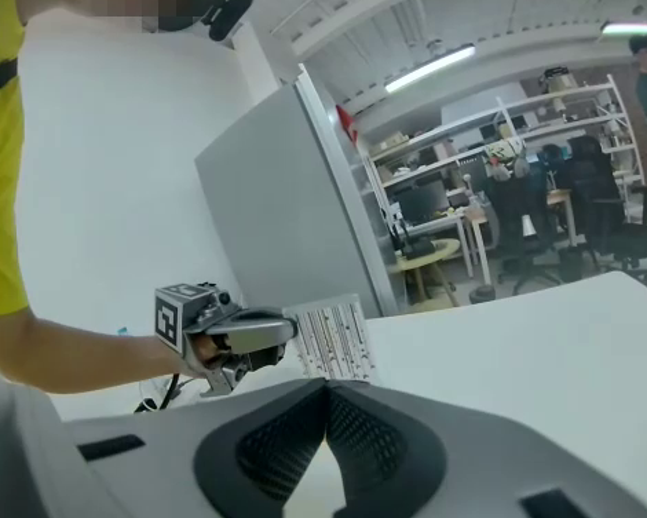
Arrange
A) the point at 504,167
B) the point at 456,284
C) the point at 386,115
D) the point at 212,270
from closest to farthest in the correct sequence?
1. the point at 212,270
2. the point at 504,167
3. the point at 456,284
4. the point at 386,115

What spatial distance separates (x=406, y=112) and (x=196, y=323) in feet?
13.127

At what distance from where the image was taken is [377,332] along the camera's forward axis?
450 mm

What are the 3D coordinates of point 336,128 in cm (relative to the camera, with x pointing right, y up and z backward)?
(3.7, 37.8, -55.5)

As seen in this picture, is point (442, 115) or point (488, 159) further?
point (442, 115)

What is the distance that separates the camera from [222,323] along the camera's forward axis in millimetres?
231

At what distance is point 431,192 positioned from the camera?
8.060 feet

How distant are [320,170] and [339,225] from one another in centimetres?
16.4

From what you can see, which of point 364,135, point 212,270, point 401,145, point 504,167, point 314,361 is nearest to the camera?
point 314,361

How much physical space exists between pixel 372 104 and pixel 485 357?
3.764m

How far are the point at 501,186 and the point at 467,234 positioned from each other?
4.601 feet

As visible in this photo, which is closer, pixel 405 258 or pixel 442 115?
pixel 405 258

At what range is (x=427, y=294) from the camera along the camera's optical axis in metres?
2.099

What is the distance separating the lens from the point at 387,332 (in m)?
0.435

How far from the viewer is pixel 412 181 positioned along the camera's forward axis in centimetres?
310.6

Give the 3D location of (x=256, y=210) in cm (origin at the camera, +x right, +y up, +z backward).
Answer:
(-22.1, 16.4, -67.0)

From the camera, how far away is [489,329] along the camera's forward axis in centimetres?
29.3

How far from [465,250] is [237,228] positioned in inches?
96.23

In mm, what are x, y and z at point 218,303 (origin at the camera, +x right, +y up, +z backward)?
(-141, -58, -257)

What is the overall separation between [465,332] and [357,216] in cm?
36.6

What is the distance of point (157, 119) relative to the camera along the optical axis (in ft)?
2.344

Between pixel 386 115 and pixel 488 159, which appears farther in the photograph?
pixel 386 115

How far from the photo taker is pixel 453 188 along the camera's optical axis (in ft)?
8.662
